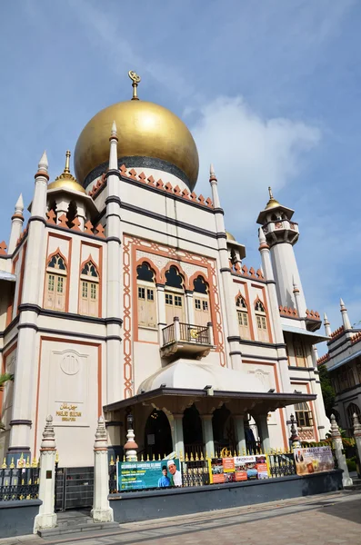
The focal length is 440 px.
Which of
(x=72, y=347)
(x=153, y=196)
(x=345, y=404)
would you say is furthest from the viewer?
(x=345, y=404)

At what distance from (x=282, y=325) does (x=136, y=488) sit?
13.4 m

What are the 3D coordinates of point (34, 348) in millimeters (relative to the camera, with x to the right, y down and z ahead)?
(-4322, 2242, 13023)

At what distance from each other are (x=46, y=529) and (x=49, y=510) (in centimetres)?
35

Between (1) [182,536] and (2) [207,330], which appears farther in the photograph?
(2) [207,330]

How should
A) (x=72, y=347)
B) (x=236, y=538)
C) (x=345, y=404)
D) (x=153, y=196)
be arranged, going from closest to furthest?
(x=236, y=538), (x=72, y=347), (x=153, y=196), (x=345, y=404)

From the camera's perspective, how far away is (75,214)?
1761 centimetres

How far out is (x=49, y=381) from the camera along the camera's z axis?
518 inches

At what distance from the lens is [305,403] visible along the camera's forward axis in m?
20.8

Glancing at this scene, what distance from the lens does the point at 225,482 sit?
37.9ft

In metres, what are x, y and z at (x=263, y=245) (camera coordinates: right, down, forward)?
(4.01, -1.30, 21.36)

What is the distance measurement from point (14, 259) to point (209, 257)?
25.9 feet

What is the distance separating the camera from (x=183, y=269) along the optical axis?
1788cm

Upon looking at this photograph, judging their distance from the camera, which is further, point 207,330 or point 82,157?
point 82,157

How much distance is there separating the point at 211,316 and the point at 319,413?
783 centimetres

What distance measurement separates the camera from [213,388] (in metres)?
13.6

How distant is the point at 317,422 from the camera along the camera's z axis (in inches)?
813

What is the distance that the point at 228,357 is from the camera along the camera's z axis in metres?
17.5

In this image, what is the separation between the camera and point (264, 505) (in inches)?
452

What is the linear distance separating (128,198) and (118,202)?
792mm

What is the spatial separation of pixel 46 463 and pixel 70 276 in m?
6.87

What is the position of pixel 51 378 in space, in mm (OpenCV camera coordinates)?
(-3867, 3173, 13211)

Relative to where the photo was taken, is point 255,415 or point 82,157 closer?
point 255,415
